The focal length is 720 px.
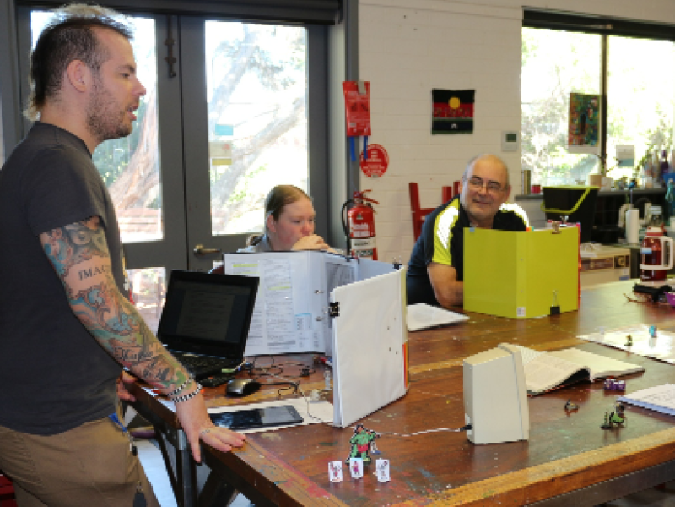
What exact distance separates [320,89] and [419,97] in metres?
0.64

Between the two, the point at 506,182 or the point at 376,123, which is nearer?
the point at 506,182

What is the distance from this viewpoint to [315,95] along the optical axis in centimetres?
434

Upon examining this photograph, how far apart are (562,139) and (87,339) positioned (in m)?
4.71

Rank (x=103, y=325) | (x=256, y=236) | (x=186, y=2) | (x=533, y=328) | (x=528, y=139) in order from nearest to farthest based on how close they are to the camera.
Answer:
(x=103, y=325)
(x=533, y=328)
(x=256, y=236)
(x=186, y=2)
(x=528, y=139)

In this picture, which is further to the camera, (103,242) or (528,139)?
(528,139)

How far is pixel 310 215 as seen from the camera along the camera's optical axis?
2885 millimetres

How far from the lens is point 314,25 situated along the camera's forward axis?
14.1 feet

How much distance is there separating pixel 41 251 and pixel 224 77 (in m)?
2.81

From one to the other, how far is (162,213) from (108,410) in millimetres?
2522

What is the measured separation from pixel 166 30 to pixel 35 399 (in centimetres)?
284

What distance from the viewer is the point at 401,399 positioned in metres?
1.81

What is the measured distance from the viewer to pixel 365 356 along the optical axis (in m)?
1.65

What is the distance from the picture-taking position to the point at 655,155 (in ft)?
19.4

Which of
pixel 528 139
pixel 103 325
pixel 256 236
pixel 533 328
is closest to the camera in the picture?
pixel 103 325

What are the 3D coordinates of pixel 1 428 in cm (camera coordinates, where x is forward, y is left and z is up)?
(149, 70, -36)

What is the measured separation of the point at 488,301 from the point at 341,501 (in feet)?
5.71

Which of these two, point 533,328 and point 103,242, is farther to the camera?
point 533,328

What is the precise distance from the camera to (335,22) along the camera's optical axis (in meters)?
4.25

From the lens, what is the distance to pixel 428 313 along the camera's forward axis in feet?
9.12

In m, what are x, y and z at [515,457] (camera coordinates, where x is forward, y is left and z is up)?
(1.43, -0.35, -0.41)

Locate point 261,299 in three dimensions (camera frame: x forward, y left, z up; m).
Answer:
(2.20, 0.23, -0.14)

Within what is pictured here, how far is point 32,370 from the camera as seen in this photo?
1.46m
